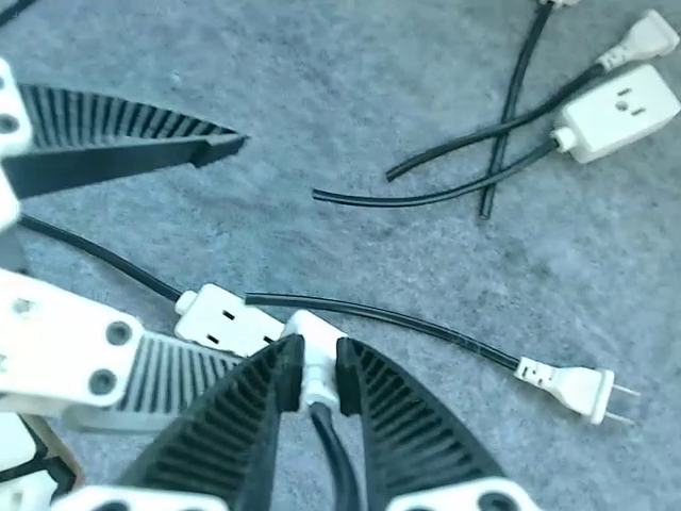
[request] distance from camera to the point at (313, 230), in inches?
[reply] 9.5 in
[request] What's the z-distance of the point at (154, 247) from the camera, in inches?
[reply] 9.4 in
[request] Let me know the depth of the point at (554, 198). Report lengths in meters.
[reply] 0.246 m
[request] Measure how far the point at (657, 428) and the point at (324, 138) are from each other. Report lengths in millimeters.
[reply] 216 mm
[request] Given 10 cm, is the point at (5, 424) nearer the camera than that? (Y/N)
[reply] N
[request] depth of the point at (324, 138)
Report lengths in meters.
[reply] 0.251 m
